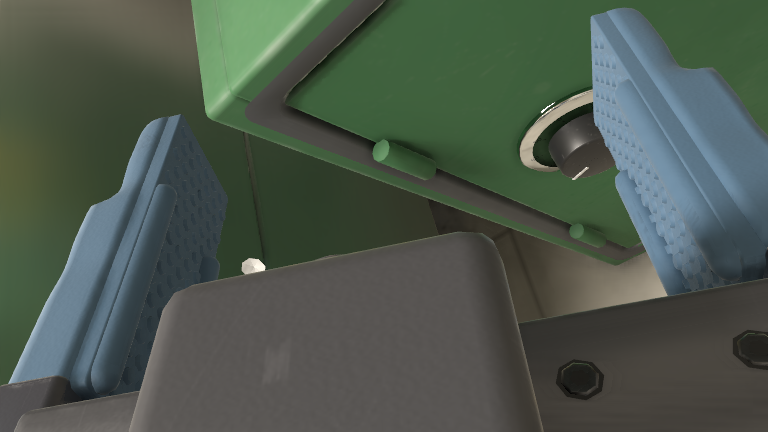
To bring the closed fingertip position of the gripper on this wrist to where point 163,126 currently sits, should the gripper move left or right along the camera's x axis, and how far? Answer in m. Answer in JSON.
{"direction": "left", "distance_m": 0.053}

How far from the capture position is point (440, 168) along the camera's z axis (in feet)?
1.563

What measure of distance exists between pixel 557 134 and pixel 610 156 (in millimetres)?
43

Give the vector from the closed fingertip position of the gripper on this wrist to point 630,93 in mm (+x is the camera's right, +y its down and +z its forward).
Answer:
(43, 2, -39)

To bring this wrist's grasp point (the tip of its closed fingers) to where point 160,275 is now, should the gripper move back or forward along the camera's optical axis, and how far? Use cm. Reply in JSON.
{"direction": "back", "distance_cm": 2.9}

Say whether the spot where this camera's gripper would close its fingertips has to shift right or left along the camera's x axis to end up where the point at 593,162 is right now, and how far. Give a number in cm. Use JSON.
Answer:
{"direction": "right", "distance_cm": 14.9}

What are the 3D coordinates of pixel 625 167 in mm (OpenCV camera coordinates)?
(51, -10, 136)

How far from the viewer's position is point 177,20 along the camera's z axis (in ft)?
2.064

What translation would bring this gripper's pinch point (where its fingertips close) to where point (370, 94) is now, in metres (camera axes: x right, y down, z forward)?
(-0.010, -0.048, 0.229)

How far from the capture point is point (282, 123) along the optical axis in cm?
38.5

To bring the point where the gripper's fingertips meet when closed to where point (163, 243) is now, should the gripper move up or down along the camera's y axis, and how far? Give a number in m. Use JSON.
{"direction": "down", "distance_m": 0.030}

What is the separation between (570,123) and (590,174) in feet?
0.168

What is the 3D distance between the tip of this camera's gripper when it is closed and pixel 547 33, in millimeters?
251

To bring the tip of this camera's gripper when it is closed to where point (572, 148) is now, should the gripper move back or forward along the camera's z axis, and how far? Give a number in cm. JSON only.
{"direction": "forward", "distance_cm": 29.1}

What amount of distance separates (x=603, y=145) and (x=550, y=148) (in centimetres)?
3.8

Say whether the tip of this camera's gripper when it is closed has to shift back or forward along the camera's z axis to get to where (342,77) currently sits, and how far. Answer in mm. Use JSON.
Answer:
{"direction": "forward", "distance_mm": 210}

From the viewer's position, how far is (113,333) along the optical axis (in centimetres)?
10.5

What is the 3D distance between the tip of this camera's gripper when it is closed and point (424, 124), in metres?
0.271

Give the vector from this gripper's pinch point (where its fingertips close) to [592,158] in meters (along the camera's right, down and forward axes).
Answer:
(0.147, -0.017, 0.304)

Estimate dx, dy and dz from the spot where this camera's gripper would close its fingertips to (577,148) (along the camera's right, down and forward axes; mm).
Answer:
(131, -22, 289)
